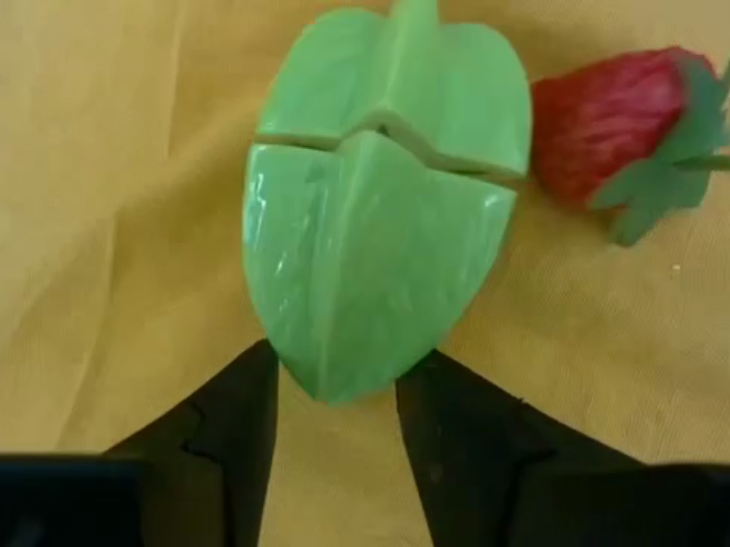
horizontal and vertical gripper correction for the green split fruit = right: 4mm; up: 39mm
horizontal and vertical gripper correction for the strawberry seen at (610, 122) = right: 48mm; up: 52mm
